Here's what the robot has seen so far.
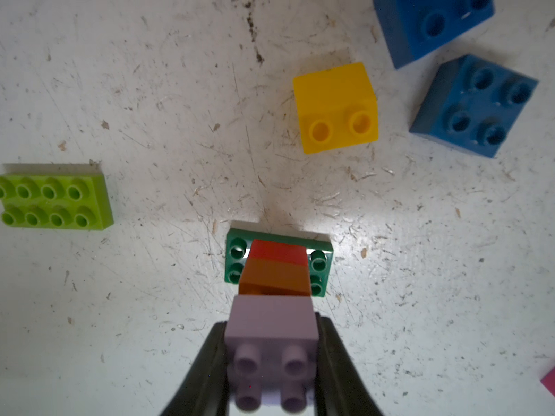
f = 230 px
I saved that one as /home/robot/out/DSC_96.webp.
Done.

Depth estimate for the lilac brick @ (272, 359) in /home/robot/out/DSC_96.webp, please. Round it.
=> 7cm
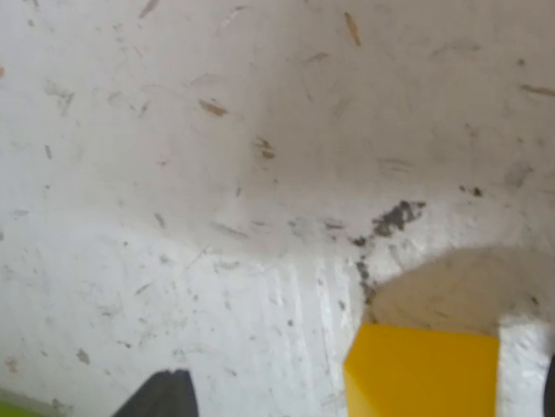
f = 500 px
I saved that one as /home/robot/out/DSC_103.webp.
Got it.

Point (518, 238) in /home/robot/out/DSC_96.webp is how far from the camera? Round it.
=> 14cm
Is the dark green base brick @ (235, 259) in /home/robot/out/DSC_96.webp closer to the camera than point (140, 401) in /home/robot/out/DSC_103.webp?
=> no
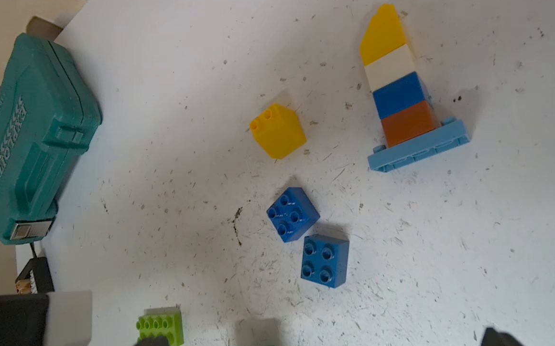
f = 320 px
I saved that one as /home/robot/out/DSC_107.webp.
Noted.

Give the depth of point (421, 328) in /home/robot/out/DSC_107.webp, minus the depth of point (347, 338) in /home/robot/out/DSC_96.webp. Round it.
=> 5cm
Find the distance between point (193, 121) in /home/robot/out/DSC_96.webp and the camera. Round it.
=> 13cm
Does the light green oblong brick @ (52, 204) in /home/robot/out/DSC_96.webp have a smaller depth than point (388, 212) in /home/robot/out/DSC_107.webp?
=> yes
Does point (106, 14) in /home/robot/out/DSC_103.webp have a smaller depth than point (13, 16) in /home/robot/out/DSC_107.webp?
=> yes
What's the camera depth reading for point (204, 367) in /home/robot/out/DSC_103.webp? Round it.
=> 15cm
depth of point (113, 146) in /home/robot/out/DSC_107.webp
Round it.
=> 47cm
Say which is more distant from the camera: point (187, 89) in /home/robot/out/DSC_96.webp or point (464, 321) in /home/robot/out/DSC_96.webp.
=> point (464, 321) in /home/robot/out/DSC_96.webp
